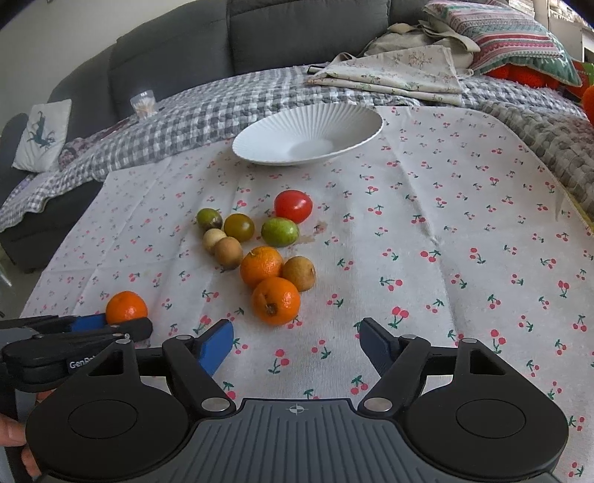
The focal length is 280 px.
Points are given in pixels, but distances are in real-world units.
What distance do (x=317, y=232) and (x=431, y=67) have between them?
0.513 metres

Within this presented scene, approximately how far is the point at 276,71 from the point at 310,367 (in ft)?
2.824

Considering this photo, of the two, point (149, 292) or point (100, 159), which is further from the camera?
point (100, 159)

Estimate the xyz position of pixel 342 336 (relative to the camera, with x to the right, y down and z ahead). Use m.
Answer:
(0.031, 0.054, 0.184)

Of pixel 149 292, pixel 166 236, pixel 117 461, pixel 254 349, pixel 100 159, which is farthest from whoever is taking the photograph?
pixel 100 159

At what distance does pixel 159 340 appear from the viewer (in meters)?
0.210

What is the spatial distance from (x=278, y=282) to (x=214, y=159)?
1.064ft

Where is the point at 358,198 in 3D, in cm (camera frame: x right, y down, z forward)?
(6.3, -6.1, 28.1)

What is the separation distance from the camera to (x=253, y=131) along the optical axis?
1.314 ft

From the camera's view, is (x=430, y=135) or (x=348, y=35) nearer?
(x=430, y=135)

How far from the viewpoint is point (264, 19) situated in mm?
702

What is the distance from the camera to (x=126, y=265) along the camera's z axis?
0.966 feet

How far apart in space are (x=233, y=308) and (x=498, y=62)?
0.730 m

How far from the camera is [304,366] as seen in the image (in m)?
0.174

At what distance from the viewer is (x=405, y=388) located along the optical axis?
61 mm

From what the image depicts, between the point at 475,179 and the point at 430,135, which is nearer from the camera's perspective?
the point at 475,179

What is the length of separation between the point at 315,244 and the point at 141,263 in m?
0.205

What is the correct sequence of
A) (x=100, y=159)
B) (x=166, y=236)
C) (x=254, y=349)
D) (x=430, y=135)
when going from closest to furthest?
(x=254, y=349), (x=166, y=236), (x=430, y=135), (x=100, y=159)

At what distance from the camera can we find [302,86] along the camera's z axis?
482 mm

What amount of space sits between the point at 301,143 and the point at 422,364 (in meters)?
0.392

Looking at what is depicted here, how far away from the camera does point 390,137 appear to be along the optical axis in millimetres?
373

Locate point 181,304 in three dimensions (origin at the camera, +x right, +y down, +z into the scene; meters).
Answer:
(-0.105, 0.043, 0.233)

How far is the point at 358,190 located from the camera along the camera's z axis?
291 millimetres
